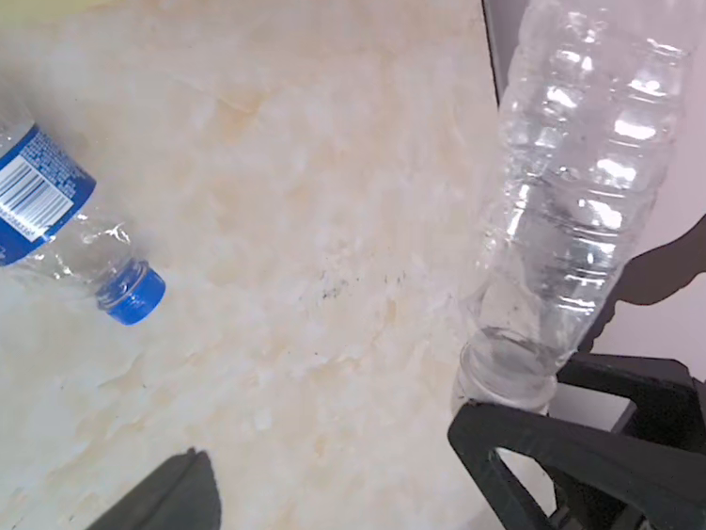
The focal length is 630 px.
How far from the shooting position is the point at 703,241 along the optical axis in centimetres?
60.6

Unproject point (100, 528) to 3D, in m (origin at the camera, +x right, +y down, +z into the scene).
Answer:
(-0.028, 0.028, 0.092)

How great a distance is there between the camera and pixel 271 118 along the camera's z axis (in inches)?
19.77

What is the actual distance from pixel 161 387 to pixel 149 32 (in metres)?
0.213

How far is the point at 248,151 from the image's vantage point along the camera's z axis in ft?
1.605

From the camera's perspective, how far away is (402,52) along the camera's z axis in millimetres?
594

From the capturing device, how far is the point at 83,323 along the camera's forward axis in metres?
0.424

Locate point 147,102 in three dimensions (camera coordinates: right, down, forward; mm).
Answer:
(-129, -103, 443)

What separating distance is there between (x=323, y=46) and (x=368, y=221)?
0.476 feet

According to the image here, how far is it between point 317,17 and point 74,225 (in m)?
0.260

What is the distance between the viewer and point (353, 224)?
551mm

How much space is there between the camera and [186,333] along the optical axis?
0.463 meters

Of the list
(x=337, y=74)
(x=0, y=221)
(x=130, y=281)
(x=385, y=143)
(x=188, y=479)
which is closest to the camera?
(x=188, y=479)

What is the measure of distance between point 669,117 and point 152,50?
37.3 centimetres

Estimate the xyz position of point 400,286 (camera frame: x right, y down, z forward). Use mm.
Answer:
(47, 15, 586)

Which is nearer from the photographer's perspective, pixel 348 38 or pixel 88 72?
pixel 88 72

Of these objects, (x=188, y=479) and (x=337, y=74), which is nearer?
(x=188, y=479)

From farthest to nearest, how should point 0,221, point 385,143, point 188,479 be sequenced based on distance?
point 385,143 > point 0,221 > point 188,479

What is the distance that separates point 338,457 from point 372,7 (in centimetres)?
36.0

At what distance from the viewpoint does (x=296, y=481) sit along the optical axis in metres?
0.516

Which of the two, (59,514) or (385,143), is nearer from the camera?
(59,514)

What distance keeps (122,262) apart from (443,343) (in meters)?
0.313

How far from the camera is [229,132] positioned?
0.480m
